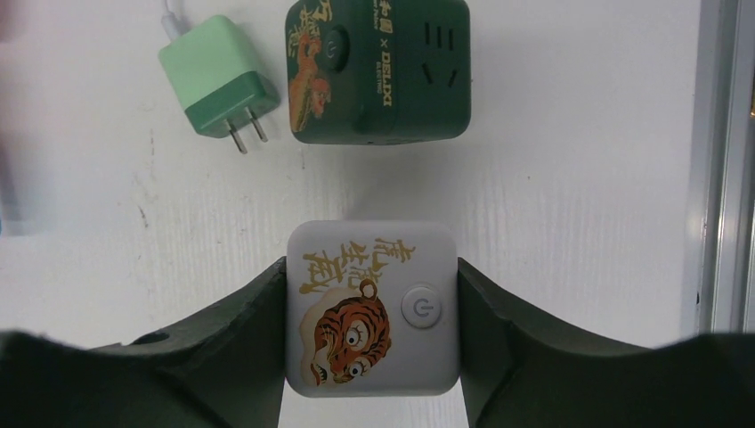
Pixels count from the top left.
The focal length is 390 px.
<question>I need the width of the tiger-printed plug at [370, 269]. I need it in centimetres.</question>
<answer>About 5.1 cm across.</answer>
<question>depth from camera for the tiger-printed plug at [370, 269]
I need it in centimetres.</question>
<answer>Estimated at 11.6 cm.</answer>
